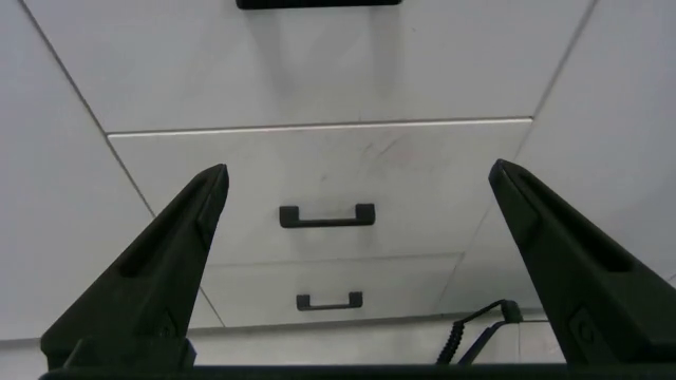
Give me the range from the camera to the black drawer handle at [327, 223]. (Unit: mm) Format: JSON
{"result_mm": 352}
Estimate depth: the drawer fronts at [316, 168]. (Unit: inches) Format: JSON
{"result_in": 12.5}
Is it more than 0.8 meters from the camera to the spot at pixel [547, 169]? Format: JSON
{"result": false}
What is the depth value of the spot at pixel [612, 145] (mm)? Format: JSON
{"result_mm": 335}
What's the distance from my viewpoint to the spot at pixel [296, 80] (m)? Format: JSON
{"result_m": 0.254}
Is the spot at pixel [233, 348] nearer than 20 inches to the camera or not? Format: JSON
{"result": false}
